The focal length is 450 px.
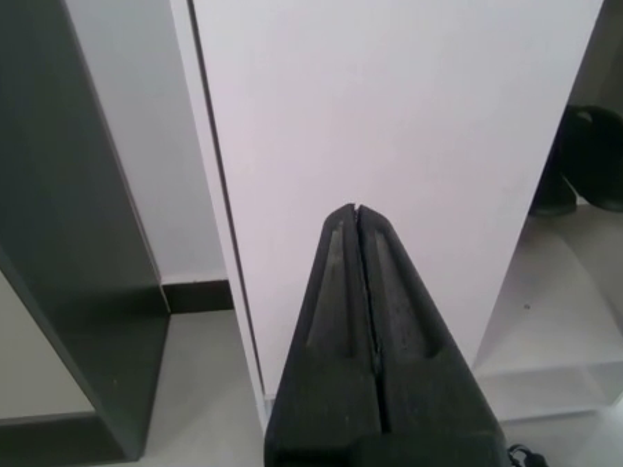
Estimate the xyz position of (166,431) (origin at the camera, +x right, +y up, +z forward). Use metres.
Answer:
(-0.220, -0.300, 0.687)

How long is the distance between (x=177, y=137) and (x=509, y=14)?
466 millimetres

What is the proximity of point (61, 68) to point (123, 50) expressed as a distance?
3.25 inches

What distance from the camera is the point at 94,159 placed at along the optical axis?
1.843 feet

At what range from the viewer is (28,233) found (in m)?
0.413

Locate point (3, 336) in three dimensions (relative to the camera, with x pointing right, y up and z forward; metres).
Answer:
(-0.292, -0.098, 0.434)

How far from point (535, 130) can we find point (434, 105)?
82mm

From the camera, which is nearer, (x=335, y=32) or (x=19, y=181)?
(x=335, y=32)

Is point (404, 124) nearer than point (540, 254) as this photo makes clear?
Yes

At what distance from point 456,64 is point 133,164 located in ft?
1.634

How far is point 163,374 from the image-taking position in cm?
76.4

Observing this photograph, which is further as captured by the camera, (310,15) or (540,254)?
(540,254)

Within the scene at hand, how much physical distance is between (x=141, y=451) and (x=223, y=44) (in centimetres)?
60.1

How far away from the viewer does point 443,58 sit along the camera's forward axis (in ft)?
0.952

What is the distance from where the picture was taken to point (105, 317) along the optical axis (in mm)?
565

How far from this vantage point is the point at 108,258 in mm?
587

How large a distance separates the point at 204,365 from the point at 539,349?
20.35 inches

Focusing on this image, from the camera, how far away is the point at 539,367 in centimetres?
58.5

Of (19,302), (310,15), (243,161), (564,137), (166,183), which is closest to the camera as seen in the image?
(310,15)

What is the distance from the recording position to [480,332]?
49.3cm

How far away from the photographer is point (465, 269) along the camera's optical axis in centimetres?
42.4

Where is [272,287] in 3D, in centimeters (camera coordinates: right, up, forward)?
(-3.6, -4.9, 41.7)

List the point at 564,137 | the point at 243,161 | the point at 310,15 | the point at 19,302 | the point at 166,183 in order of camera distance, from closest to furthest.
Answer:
the point at 310,15, the point at 243,161, the point at 19,302, the point at 564,137, the point at 166,183
